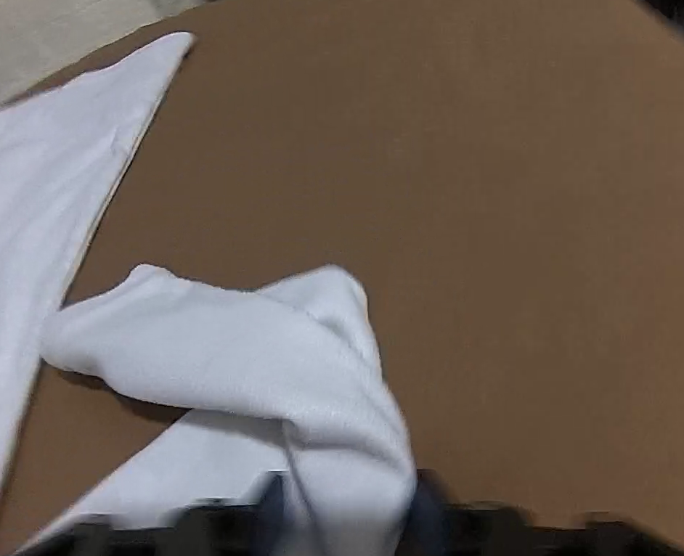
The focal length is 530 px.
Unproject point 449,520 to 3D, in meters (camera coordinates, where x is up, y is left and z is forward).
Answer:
(-0.045, -0.021, 0.092)

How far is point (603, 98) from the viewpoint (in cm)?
24.0

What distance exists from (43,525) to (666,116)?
0.34 meters

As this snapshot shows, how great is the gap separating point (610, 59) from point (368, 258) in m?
0.20

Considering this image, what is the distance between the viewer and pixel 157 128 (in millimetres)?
319

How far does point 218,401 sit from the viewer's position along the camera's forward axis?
0.15 metres

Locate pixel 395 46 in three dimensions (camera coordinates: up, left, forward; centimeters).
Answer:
(14.4, -3.2, 30.8)

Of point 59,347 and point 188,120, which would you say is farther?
point 188,120

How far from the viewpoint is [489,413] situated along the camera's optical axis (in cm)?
16.0

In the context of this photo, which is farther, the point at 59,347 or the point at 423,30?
the point at 423,30

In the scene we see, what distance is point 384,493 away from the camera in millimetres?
125

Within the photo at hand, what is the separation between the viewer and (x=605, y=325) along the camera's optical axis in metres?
0.17

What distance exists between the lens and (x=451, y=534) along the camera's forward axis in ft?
0.28

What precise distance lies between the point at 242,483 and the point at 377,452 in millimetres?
42

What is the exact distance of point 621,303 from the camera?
6.79 inches

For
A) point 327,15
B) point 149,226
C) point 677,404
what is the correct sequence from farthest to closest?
point 327,15 → point 149,226 → point 677,404

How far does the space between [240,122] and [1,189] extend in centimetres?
19.7

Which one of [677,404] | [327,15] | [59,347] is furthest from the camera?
[327,15]

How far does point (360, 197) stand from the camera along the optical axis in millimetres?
230

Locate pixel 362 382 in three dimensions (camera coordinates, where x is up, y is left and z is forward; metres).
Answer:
(-0.029, -0.006, 0.148)

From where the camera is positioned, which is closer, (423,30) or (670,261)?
(670,261)

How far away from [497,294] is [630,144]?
4.33 inches
